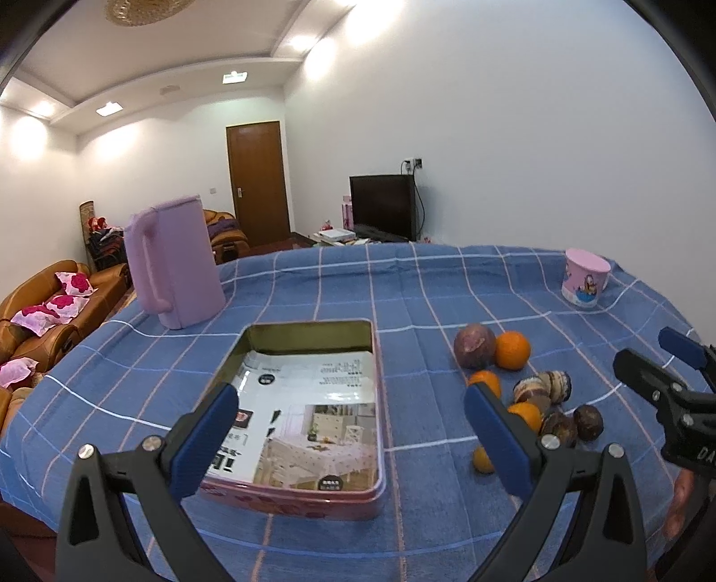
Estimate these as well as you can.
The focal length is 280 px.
In this image, the depth of the surface at column 369, row 420 is roughly 229 millimeters.
The distance from the camera to the surface at column 186, row 105 minus the distance to the surface at column 428, row 457 comes out to 2583 millimeters.
The surface at column 223, row 127 is at a depth of 3239 millimeters.
Between the surface at column 243, row 273 and the surface at column 462, row 86, the one that comes first in depth is the surface at column 243, row 273.
A string stretched from the surface at column 462, row 86 to the surface at column 428, row 457 would measure 1672 millimeters.
The surface at column 186, row 105 and the surface at column 369, row 420 sit about 4798 millimeters from each other.
The surface at column 237, row 516 is at a depth of 142 millimeters.
